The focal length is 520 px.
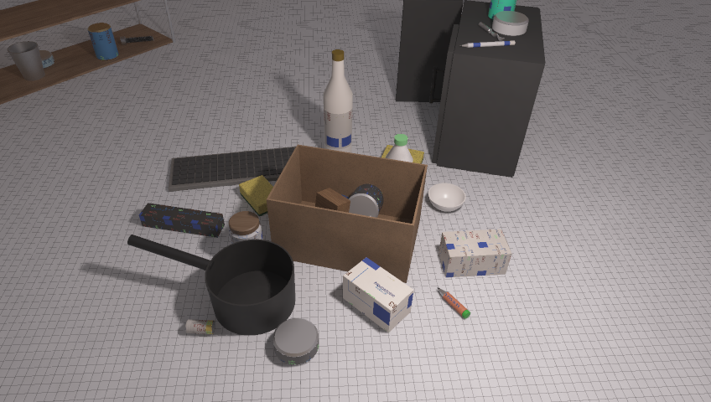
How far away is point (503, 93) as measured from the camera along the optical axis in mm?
1255

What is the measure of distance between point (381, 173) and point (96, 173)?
762 millimetres

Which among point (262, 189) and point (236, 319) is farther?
point (262, 189)

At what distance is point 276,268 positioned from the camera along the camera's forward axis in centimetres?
111.4

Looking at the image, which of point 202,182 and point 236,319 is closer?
point 236,319

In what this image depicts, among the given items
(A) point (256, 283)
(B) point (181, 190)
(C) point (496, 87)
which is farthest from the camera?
(B) point (181, 190)

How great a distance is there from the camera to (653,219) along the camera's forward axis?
1.287 m

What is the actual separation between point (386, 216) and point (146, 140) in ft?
2.424

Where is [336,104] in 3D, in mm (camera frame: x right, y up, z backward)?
(-48, 244, -1324)

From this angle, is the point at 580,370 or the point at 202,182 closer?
the point at 580,370

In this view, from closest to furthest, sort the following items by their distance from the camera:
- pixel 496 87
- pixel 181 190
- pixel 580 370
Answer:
pixel 580 370, pixel 496 87, pixel 181 190

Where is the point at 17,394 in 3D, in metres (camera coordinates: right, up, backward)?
(-0.588, -0.336, -0.913)

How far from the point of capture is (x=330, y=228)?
106.6 centimetres

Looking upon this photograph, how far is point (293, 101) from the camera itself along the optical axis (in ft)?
5.497

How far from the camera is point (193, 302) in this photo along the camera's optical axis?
1.069 metres

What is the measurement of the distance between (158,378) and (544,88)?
4.836 feet

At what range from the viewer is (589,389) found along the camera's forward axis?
37.06 inches

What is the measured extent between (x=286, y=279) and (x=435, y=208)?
1.386ft

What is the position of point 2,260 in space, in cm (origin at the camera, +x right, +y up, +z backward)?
(-77.0, -13.1, -114.3)

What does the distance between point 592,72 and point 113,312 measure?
1.704m

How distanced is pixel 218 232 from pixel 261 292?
208 mm

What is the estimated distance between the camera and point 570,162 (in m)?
1.461

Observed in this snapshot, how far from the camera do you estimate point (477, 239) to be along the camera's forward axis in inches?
44.44
